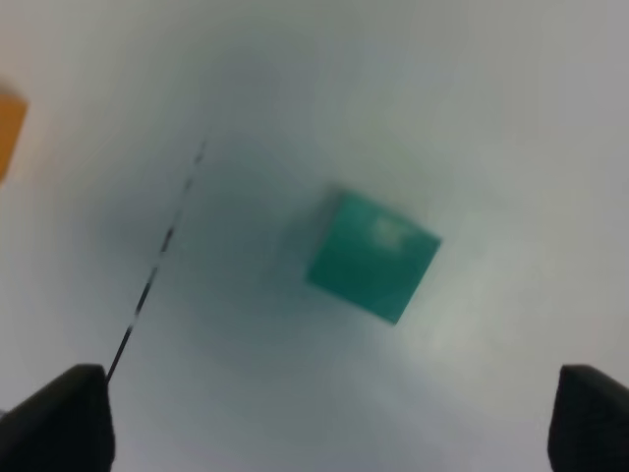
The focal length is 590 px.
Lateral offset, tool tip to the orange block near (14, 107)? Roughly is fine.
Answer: left by 5 inches
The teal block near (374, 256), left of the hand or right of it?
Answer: right
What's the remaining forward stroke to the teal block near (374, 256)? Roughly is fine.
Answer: 5 inches
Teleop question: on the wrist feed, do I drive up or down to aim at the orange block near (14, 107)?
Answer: up
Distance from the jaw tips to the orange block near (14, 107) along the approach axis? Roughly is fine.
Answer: 6 inches
